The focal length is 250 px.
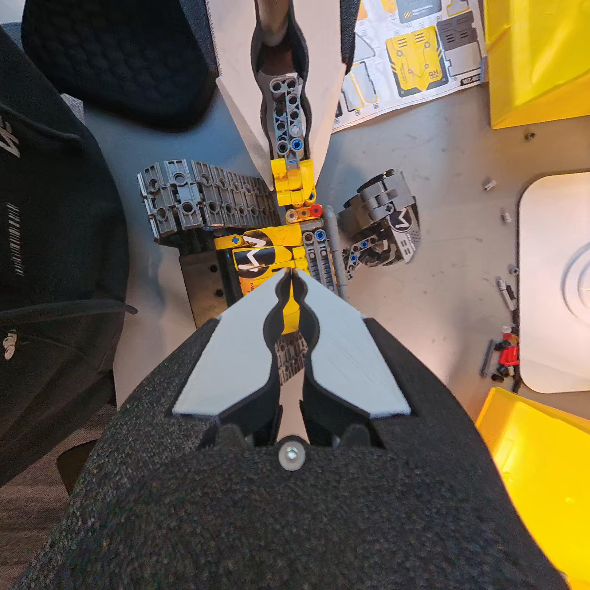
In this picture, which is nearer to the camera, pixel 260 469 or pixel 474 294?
pixel 260 469

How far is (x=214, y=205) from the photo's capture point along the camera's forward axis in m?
0.146

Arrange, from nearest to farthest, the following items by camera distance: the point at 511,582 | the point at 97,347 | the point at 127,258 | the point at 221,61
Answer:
the point at 511,582
the point at 221,61
the point at 97,347
the point at 127,258

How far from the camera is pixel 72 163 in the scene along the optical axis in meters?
0.212

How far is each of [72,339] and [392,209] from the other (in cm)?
27.3

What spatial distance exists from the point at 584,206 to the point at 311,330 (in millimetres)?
335

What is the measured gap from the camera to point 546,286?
0.844 ft

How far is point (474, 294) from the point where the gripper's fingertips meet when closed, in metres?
0.221

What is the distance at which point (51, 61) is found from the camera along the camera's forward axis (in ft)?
0.755

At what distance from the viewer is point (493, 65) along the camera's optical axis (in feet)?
0.697

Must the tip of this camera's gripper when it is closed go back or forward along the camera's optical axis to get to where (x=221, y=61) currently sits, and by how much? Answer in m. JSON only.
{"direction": "back", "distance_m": 0.020}

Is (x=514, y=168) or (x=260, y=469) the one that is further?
(x=514, y=168)

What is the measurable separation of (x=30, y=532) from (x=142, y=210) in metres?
1.767

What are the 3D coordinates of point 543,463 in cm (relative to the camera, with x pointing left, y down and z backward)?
(-27.9, 18.9, -27.8)

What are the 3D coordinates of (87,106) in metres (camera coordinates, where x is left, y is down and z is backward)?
(0.211, -0.191, -0.251)

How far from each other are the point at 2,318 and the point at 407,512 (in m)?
0.222

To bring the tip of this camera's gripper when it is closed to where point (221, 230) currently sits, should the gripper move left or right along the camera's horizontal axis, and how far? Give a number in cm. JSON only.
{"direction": "left", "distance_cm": 4.8}

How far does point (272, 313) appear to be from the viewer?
9.9cm

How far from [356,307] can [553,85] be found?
219mm

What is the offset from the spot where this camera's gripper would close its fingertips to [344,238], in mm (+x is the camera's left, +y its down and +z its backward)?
(-51, -43, -102)

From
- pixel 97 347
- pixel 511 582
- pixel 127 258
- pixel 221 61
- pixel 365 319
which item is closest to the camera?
pixel 511 582

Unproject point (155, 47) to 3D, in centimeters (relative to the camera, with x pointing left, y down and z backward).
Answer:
(12.7, -22.6, -22.6)

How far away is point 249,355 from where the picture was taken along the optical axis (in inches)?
3.13

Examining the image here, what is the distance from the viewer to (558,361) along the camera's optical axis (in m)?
0.265

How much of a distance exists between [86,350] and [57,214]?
11.8 cm

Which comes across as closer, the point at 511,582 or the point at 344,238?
the point at 511,582

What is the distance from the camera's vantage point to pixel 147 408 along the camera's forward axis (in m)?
0.064
